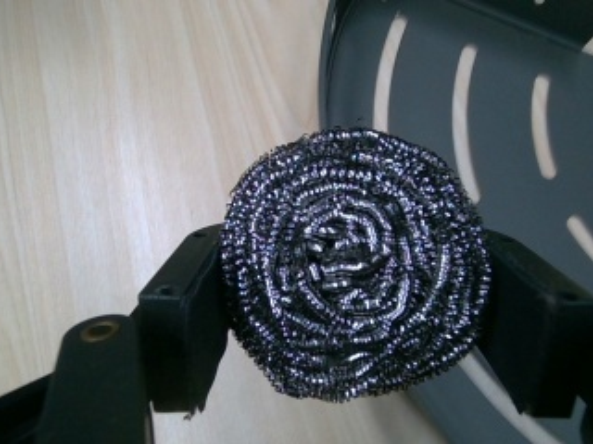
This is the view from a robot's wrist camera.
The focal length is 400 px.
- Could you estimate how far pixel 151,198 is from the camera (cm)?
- 20.2cm
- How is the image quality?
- The image is slightly soft and grainy, but the main objects are clear enough to make out.
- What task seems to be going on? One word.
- Grasping
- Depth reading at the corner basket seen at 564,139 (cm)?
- 19.6cm
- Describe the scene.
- A black two-fingered gripper holds a round, shiny metal scouring pad made of coiled strands. Below it is a light wood-grain surface, with part of a dark grey slotted basket or tray on the right.
